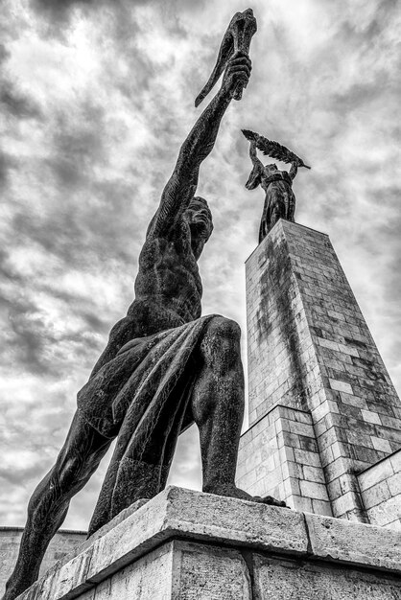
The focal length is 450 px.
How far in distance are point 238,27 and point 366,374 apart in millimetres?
6648

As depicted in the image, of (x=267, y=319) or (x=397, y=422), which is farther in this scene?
(x=267, y=319)

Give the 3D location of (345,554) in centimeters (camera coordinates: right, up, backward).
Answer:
(48, -85, -151)

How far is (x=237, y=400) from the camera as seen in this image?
2.27m

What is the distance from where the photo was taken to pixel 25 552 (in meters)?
2.84

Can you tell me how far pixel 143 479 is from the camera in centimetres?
231

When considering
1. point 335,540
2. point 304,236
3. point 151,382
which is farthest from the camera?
point 304,236

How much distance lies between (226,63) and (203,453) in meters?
2.66

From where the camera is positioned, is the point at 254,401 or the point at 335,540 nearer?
the point at 335,540

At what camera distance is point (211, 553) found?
1.38 meters

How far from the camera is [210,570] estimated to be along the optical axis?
4.38ft

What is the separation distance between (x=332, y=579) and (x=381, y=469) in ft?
17.1

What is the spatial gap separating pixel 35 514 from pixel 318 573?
2057 millimetres

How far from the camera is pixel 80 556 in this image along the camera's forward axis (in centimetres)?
183

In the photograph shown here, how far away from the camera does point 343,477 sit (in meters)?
6.42

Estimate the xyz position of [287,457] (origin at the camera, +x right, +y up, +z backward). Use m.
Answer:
(1.29, -2.35, -6.73)

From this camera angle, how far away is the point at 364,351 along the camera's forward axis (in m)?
8.78

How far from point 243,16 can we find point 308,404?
612 cm

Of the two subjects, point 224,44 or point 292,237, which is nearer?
point 224,44

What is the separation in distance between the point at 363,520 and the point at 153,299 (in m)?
4.67

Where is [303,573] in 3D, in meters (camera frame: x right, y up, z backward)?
(0.33, -0.88, -1.45)

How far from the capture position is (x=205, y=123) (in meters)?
3.17

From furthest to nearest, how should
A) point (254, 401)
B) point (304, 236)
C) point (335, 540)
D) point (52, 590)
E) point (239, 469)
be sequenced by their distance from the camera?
point (304, 236) → point (254, 401) → point (239, 469) → point (52, 590) → point (335, 540)
